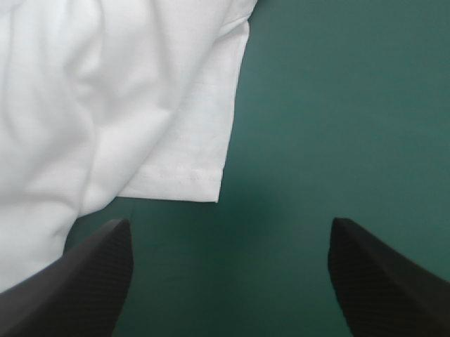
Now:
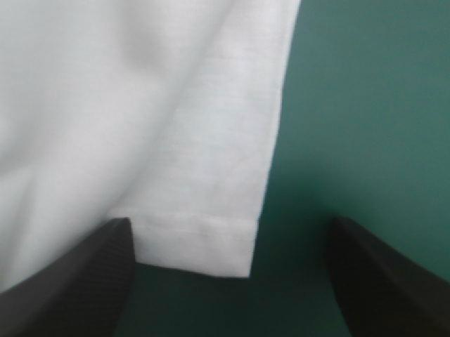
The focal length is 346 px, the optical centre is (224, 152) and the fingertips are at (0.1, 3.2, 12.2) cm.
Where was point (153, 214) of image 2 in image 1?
[165, 168]
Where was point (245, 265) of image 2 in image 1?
[215, 194]
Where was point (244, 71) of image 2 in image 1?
[214, 90]
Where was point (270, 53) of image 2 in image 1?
[228, 81]
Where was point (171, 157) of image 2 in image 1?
[176, 136]
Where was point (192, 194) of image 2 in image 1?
[187, 156]
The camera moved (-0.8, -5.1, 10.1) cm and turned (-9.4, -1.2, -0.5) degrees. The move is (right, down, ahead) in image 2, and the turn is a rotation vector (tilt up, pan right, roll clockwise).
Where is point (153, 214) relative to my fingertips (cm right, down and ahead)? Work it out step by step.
In image 1: (165, 168)
Lens distortion: small
With the camera's turn undone = (165, 168) rotated by (9.4, 1.2, 0.5) degrees = (172, 111)
Disparity in y = 111 − 214 = -103 px
Pixels from centre = 111 − 152 = -41 px
Depth = (focal length × move down − pixels from centre × move ahead) / disparity = (346 × (-5.1) − (-41) × 10.1) / (-103) = (-1764.6 − (-414.1)) / (-103) = -1350.5 / (-103) = 13.1 cm
Right of the camera = (x − centre x) × depth / focal length = (153 − 224) × 13.1 / 346 = -2.7 cm
Down from the camera = (y − centre y) × depth / focal length = (214 − 152) × 13.1 / 346 = 2.3 cm
From the fingertips = (right, down, depth) − fingertips = (-2.7, 2.3, 13.1) − (0.1, 3.2, 12.2) = (-2.8, -0.9, 0.9) cm
Between the fingers? maybe
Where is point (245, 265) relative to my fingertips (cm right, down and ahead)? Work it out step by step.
In image 1: (215, 194)
Lens distortion: small
With the camera's turn undone = (215, 194) rotated by (9.4, 1.2, 0.5) degrees = (222, 137)
Disparity in y = 137 − 265 = -128 px
Pixels from centre = 137 − 152 = -15 px
Depth = (focal length × move down − pixels from centre × move ahead) / disparity = (346 × (-5.1) − (-15) × 10.1) / (-128) = (-1764.6 − (-151.5)) / (-128) = -1613.1 / (-128) = 12.6 cm
Right of the camera = (x − centre x) × depth / focal length = (245 − 224) × 12.6 / 346 = 0.8 cm
Down from the camera = (y − centre y) × depth / focal length = (265 − 152) × 12.6 / 346 = 4.1 cm
From the fingertips = (right, down, depth) − fingertips = (0.8, 4.1, 12.6) − (0.1, 3.2, 12.2) = (0.7, 0.9, 0.4) cm
Between the fingers? yes
